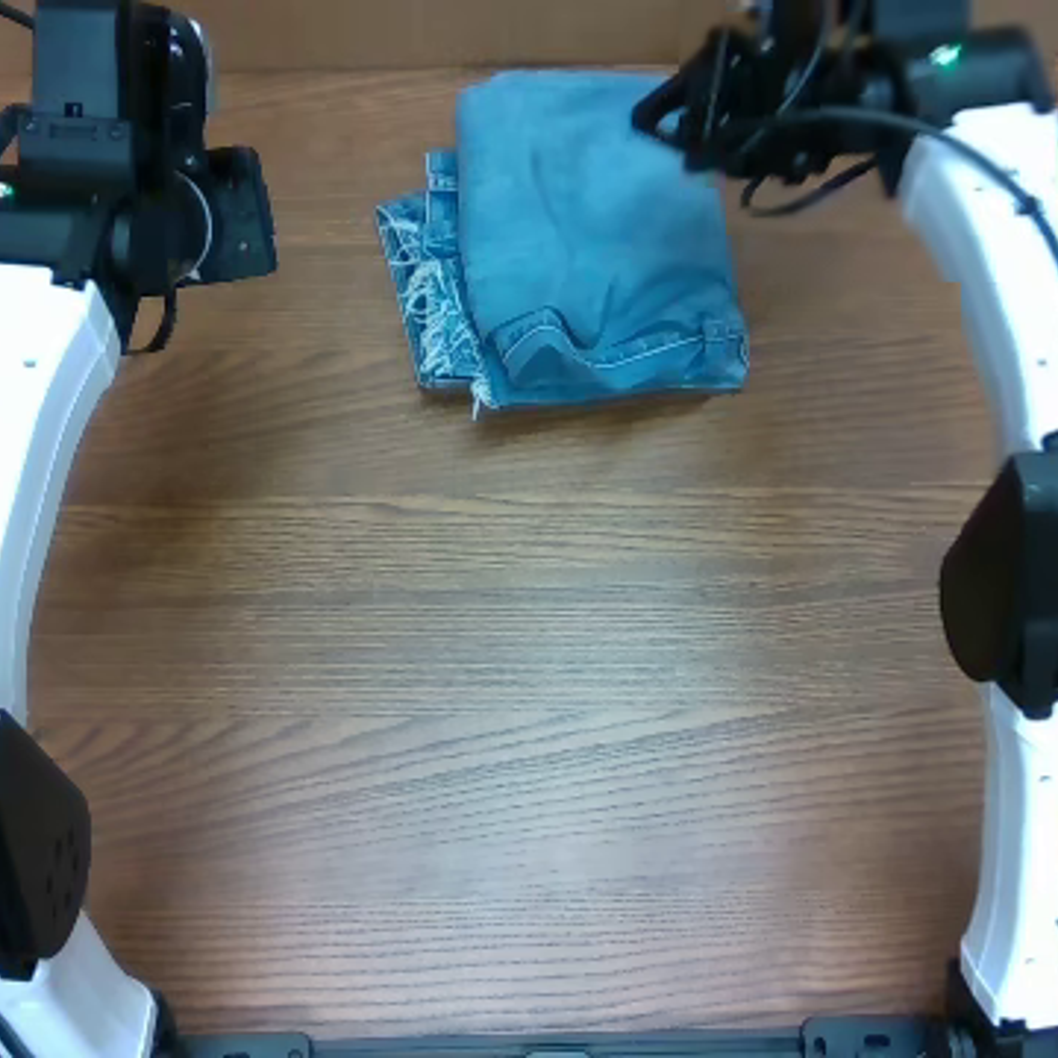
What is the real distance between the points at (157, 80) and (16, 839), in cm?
34.0
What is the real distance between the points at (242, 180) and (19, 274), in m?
0.207
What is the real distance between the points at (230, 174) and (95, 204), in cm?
17.7
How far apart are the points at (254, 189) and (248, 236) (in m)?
0.024
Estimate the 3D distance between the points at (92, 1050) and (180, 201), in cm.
40.0
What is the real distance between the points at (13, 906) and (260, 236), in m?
0.374
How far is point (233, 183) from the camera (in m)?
0.694
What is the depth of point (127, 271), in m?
0.543
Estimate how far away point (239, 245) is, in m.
0.702
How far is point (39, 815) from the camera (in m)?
0.462
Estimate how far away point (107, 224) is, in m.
0.526
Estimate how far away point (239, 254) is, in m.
0.703
